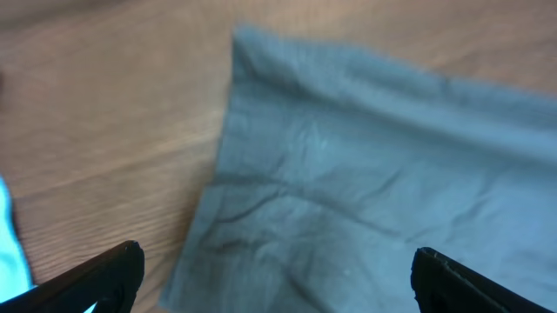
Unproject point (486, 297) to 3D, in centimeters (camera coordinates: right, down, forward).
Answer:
(4.7, 3.2, 6.3)

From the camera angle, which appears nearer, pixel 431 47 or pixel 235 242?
pixel 235 242

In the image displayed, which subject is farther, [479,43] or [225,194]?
[479,43]

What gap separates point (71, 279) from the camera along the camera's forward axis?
0.216 feet

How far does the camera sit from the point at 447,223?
0.901 feet

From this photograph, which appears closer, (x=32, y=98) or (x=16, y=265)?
(x=16, y=265)

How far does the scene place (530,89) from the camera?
11.56 inches

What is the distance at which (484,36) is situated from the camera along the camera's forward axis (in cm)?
29.8

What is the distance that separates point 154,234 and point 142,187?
0.149ft

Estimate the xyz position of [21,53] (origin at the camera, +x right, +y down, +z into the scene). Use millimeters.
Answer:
(-254, -102, 275)

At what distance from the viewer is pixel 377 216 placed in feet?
0.89

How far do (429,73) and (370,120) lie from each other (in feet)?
0.27

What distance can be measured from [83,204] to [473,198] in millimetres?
377

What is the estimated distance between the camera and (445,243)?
0.894 feet

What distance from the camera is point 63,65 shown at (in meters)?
0.28

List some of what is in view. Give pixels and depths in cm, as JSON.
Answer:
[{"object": "grey cloth", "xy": [365, 191], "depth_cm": 27.5}]

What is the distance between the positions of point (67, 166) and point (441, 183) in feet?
1.19

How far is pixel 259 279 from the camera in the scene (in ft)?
0.86
